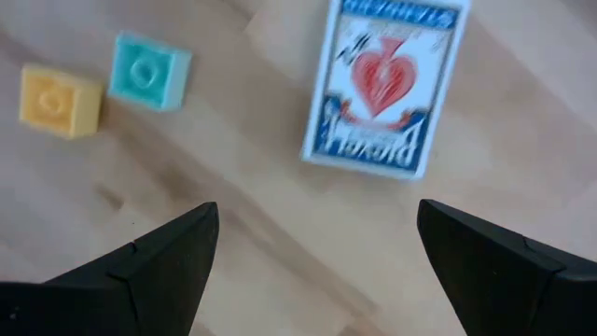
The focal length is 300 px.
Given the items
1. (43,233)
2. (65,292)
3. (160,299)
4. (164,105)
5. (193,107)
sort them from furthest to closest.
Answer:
1. (43,233)
2. (193,107)
3. (164,105)
4. (160,299)
5. (65,292)

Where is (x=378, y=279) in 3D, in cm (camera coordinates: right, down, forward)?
(5.4, 7.5, 20.1)

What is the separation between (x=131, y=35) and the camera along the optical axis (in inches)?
7.02

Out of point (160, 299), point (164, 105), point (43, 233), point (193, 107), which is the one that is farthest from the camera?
point (43, 233)

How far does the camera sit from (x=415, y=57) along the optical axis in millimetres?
152

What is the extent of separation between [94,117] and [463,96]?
0.714 ft

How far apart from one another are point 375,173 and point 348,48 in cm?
6.7

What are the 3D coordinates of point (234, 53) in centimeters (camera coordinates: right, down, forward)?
(-3.6, -6.5, 17.6)

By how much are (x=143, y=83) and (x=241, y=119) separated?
56 millimetres

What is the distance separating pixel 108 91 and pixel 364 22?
15.6 centimetres

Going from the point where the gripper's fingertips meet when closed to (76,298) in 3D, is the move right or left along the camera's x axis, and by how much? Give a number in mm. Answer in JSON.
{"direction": "left", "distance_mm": 44}

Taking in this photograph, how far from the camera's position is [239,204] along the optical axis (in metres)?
0.197

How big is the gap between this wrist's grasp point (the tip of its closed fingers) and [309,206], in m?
0.085

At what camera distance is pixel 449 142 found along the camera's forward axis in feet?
0.583

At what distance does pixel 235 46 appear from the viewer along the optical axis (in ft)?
0.574

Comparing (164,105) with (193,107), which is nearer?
(164,105)

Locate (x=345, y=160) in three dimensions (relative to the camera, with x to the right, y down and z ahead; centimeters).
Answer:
(2.7, -0.4, 16.6)

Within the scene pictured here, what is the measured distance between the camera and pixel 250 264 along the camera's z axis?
0.679 ft

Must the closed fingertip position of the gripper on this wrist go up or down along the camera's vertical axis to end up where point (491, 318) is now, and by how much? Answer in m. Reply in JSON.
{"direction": "down", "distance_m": 0.019}

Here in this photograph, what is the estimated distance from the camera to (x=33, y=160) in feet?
0.664

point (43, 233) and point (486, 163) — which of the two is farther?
point (43, 233)

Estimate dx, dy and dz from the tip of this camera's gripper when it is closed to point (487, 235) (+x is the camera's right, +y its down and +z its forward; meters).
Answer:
(0.037, -0.001, -0.033)

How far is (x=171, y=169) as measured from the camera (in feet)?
0.642

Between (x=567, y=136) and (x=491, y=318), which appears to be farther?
(x=567, y=136)

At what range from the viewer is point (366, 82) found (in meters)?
0.156

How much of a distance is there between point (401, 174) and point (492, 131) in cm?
6.2

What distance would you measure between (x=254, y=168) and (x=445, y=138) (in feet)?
0.380
